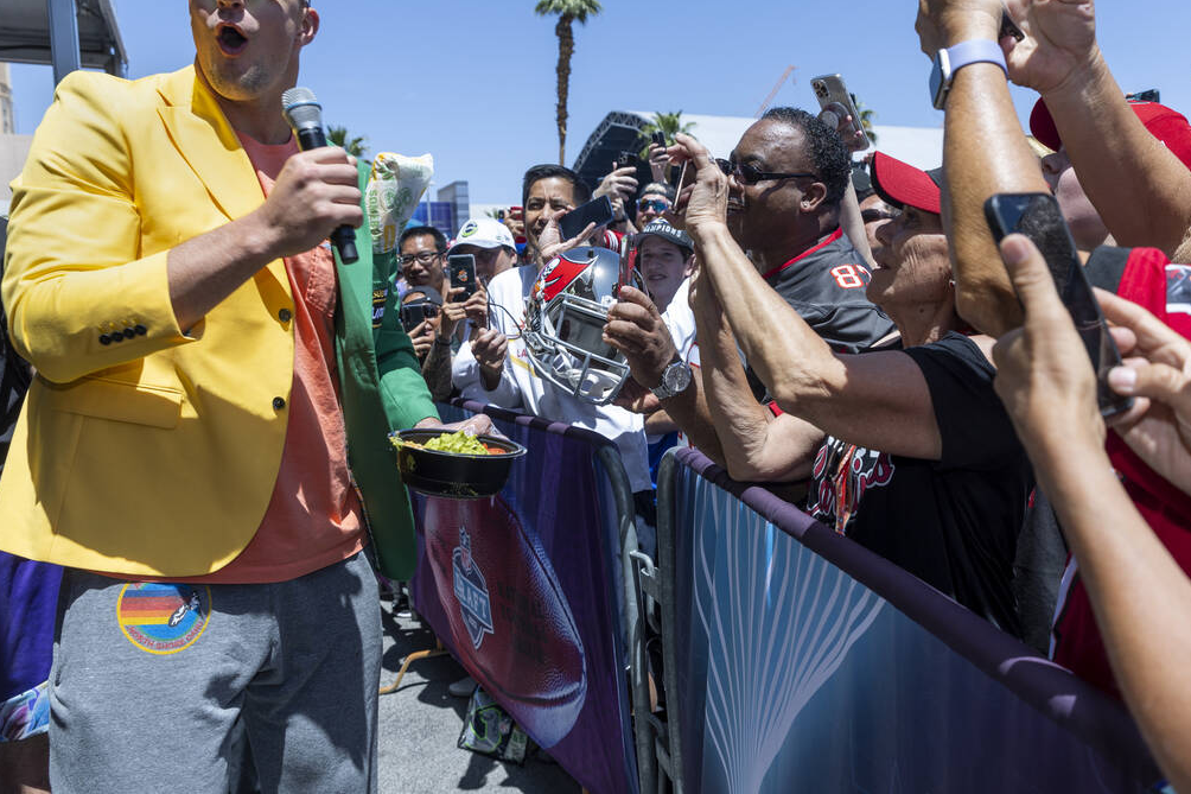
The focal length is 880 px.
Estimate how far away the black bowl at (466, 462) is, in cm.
209.8
